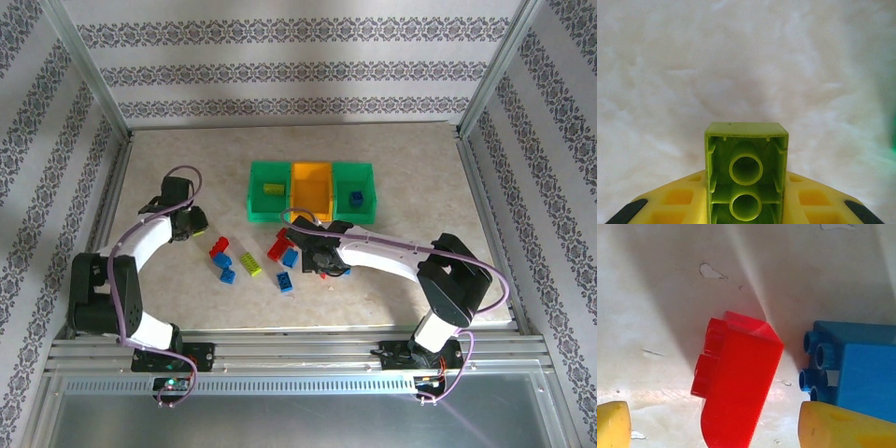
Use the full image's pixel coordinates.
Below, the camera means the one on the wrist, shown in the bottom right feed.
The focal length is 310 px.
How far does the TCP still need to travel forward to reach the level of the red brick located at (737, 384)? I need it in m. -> 0.011
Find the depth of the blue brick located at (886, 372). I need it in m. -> 0.101
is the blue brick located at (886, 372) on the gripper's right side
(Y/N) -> Y.
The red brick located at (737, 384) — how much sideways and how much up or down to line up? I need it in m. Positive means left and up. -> [-0.007, 0.004]
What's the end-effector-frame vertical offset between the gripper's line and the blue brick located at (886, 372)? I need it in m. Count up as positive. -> 0.007
